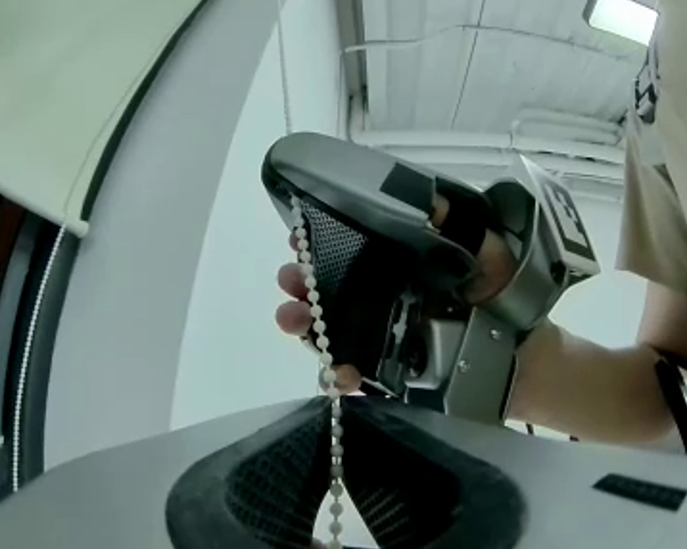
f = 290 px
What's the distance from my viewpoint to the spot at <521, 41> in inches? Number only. 47.3
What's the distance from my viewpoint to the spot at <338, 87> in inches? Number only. 50.0
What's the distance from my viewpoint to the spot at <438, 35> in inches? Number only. 50.4
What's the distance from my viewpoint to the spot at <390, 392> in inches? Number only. 6.3
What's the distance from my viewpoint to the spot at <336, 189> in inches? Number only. 4.8
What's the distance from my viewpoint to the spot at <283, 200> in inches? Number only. 5.8
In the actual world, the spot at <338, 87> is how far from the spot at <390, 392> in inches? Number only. 58.5
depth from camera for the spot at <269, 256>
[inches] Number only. 20.5
